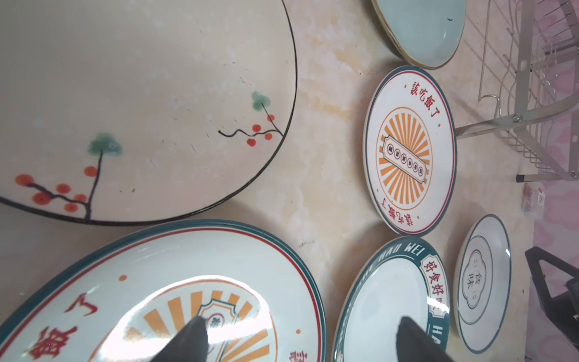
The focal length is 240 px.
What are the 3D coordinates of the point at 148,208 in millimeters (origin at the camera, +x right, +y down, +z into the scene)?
(-86, 16, 151)

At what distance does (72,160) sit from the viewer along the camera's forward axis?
0.137 meters

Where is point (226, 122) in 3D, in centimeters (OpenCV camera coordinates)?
(-4.5, -3.9, 18.0)

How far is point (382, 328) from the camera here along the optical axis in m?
0.259

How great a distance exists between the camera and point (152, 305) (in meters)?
0.147

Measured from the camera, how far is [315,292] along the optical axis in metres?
0.189

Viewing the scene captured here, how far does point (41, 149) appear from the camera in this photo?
0.131 m

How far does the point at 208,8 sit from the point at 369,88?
0.542ft

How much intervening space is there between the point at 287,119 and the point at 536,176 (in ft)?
1.878

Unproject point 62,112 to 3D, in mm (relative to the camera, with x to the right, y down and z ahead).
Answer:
(-120, -34, 136)

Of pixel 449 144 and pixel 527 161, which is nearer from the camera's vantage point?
pixel 449 144

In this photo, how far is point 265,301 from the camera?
0.184 metres

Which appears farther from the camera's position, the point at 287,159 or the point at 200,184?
the point at 287,159

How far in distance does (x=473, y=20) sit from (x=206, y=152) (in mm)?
470

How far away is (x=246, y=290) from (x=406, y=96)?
0.845 ft

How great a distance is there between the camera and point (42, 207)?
11.8 centimetres

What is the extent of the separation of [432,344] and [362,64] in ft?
0.804

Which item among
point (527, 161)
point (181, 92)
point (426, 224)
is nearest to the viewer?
point (181, 92)

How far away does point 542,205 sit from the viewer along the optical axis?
0.504 m

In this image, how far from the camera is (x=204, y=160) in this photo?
0.171m

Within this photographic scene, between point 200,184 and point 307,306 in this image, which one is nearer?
point 200,184

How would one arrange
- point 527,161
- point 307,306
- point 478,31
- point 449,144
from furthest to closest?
point 527,161
point 478,31
point 449,144
point 307,306

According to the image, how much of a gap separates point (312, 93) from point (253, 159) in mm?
83
